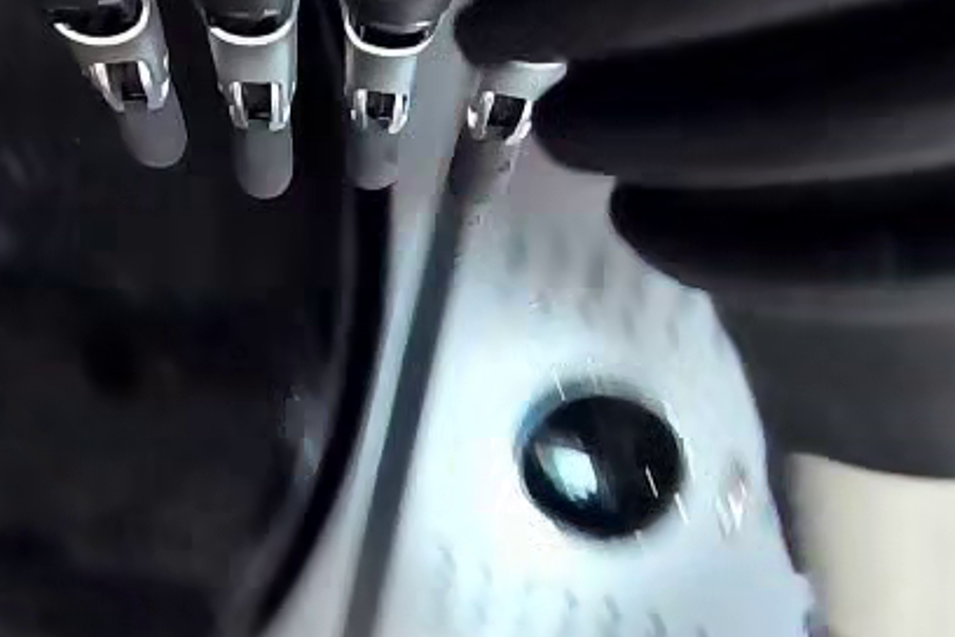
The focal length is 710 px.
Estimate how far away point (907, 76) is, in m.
0.053
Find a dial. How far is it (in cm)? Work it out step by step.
Position in the image: (600, 462)
Edges: (520, 441), (680, 487)
Apparent size = √((680 − 520)² + (487 − 441)²) = 166 px
Actual size ≈ 4.3 cm
Depth = focal length × actual size / apparent size = 710 × 4.3 / 166 = 18.4 cm
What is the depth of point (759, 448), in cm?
18.4
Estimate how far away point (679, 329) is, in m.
0.193
